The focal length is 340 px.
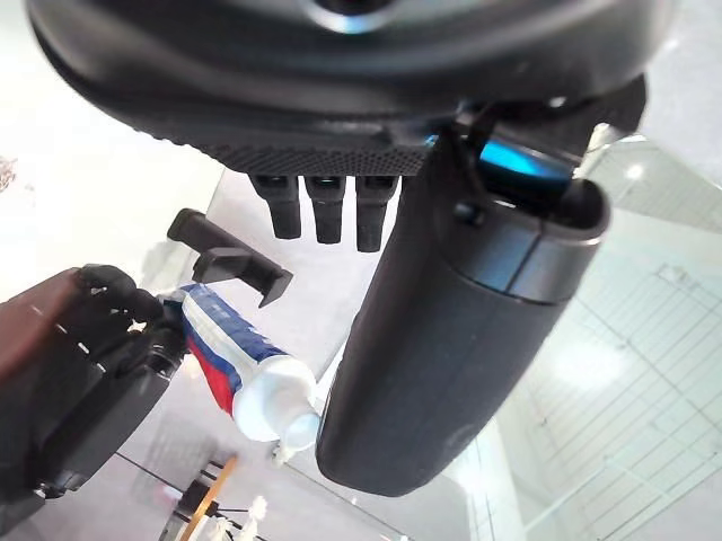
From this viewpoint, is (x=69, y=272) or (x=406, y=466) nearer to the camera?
(x=406, y=466)

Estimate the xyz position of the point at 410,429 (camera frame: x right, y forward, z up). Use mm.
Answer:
(10, 71, -31)

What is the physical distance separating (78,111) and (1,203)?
0.142 metres

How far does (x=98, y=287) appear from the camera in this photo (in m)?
0.222

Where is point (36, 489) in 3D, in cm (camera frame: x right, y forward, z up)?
(-17.1, 17.6, -11.0)

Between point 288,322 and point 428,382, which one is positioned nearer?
point 428,382

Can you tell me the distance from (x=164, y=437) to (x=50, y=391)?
0.699 metres

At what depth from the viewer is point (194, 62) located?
4.2 cm

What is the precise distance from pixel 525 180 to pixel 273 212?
13.2 cm

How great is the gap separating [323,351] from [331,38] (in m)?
0.613

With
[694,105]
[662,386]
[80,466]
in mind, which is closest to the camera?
[80,466]

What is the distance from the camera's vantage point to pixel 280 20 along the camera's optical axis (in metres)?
0.039

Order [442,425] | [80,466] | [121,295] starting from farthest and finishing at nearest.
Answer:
[121,295], [80,466], [442,425]

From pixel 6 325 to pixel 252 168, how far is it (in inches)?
8.62

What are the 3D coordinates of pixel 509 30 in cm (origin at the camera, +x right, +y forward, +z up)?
(1.6, 3.8, 2.8)

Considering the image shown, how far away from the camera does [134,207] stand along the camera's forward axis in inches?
18.57

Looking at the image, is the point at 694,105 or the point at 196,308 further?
the point at 694,105

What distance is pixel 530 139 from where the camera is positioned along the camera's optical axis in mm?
47

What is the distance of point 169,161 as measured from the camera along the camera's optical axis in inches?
17.51

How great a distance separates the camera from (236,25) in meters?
0.039

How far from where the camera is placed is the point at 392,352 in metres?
0.064

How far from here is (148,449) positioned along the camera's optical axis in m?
0.792

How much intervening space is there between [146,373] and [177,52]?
20.6 centimetres
